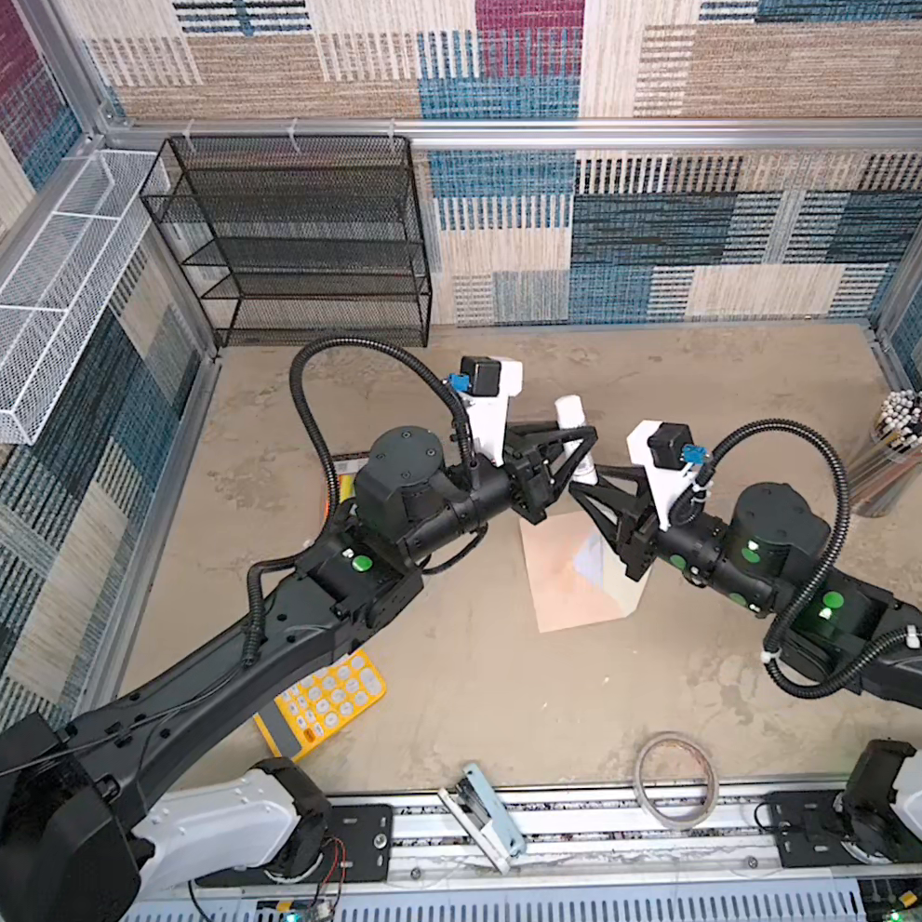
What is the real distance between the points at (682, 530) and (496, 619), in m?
0.38
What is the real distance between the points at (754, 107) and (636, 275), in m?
0.32
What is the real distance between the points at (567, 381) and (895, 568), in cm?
54.4
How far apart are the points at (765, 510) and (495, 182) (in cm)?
68.8
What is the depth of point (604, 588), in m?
0.93
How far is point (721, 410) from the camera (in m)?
1.12
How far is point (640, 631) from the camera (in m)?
0.90
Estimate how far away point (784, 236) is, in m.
1.13
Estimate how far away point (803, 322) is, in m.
1.26
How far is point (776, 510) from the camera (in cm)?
54.4
